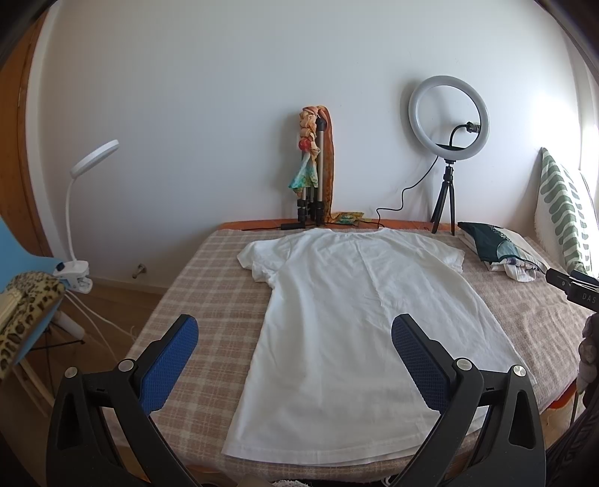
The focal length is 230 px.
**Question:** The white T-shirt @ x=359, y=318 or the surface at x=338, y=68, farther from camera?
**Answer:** surface at x=338, y=68

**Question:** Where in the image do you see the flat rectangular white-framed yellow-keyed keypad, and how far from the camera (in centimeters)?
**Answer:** flat rectangular white-framed yellow-keyed keypad not found

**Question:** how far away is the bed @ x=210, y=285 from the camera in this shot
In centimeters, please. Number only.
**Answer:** 43.8

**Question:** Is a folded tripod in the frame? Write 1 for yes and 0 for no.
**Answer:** 1

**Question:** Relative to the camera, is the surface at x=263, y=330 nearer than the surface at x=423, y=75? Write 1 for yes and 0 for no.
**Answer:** 1

